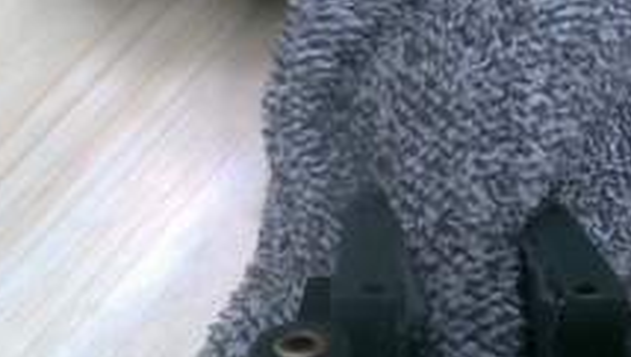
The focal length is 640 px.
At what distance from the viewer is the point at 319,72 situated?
3.93 inches

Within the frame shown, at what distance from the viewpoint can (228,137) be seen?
14.0cm

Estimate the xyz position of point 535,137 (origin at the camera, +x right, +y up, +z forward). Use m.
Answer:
(0.030, 0.006, 0.085)

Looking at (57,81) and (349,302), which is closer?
(349,302)

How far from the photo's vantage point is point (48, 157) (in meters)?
0.136

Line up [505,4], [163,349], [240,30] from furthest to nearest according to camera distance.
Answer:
[240,30]
[163,349]
[505,4]

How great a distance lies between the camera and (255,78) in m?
0.146

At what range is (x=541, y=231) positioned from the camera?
0.080 metres

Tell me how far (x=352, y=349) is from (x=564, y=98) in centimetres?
4.6

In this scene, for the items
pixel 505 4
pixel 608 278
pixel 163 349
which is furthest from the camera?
pixel 163 349

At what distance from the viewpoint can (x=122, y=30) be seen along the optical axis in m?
0.147

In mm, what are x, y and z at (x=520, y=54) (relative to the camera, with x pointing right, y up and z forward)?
(29, 18, 88)

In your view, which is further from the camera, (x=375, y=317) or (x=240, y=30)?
(x=240, y=30)

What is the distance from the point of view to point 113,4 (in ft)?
0.490

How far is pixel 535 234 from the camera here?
0.080 metres

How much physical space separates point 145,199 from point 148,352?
31 mm

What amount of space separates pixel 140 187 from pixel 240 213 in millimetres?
21

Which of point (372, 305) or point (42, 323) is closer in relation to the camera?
point (372, 305)

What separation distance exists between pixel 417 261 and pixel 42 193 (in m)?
0.083

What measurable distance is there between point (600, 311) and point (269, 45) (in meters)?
0.102

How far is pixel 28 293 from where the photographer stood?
0.413 ft

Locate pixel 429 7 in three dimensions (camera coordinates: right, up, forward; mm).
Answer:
(17, 26, 97)
